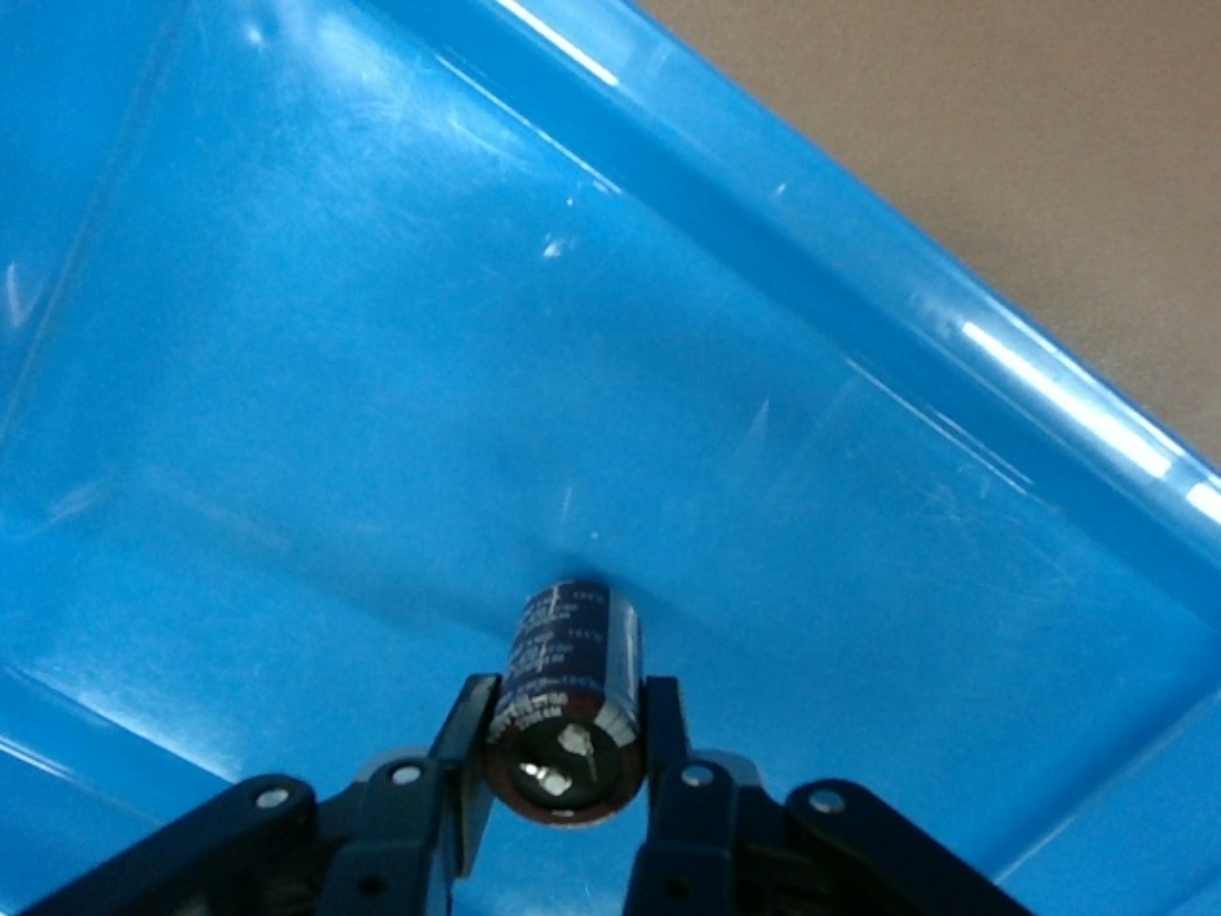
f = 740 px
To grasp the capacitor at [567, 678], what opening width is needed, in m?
around 0.027 m

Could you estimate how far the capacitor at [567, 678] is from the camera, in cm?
around 14.0 cm

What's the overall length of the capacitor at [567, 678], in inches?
around 2.1 in

